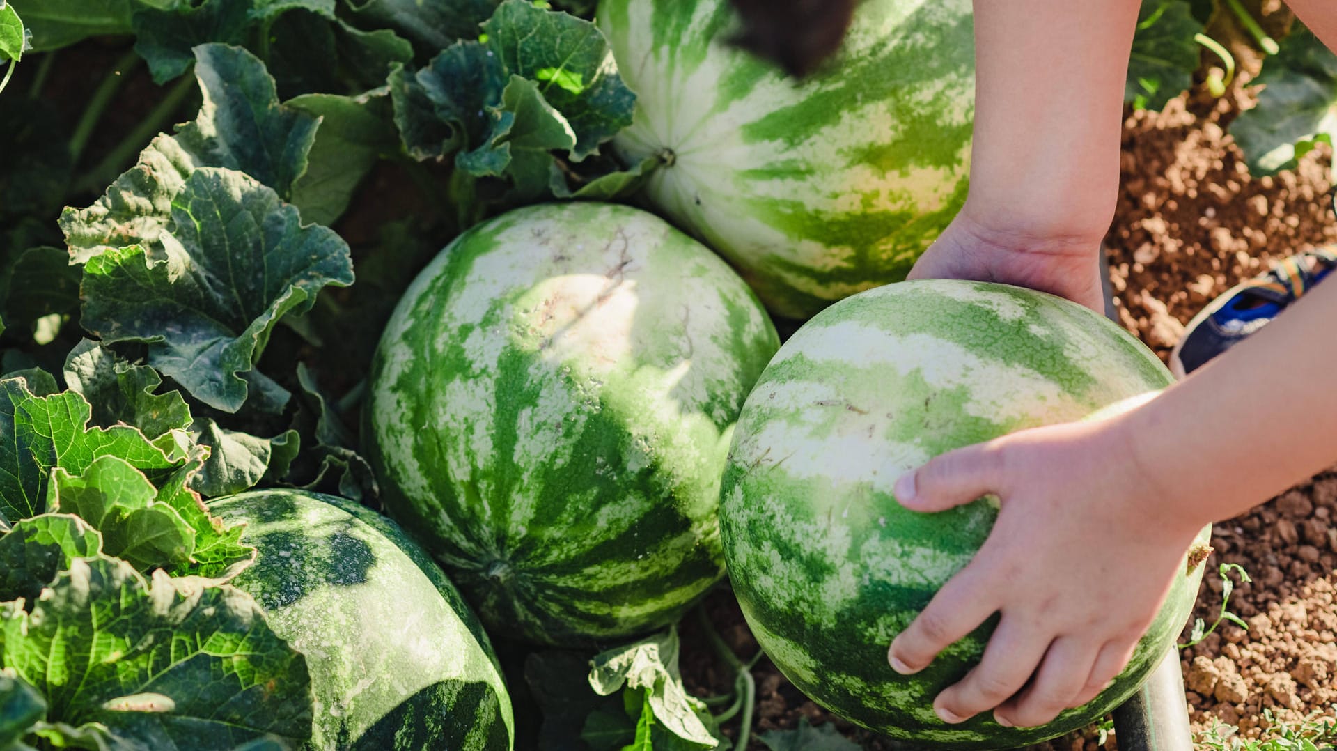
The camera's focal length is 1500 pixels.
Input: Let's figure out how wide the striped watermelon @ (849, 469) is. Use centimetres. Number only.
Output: 20.6
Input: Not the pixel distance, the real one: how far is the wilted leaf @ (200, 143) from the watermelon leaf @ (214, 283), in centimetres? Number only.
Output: 7.8
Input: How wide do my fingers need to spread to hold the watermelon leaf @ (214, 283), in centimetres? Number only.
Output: 11.8
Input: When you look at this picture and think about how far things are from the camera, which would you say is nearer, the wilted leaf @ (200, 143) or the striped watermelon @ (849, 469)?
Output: striped watermelon
